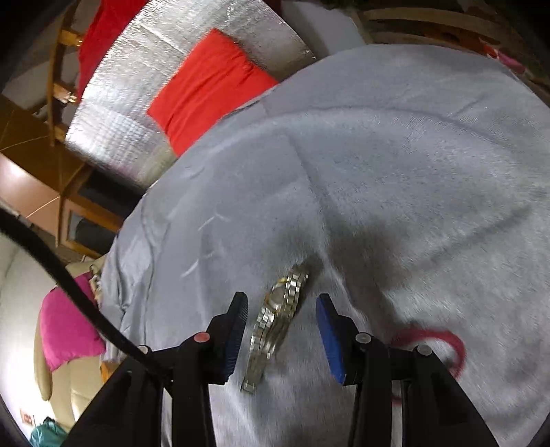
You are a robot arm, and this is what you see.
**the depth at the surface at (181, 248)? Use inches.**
The camera is 14 in from the surface at (181, 248).

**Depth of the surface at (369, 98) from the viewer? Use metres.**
That's 0.18 m.

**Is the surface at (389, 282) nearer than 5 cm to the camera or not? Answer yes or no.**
no

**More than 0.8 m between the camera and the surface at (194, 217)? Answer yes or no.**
no

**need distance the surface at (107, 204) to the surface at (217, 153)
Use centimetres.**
~75 cm

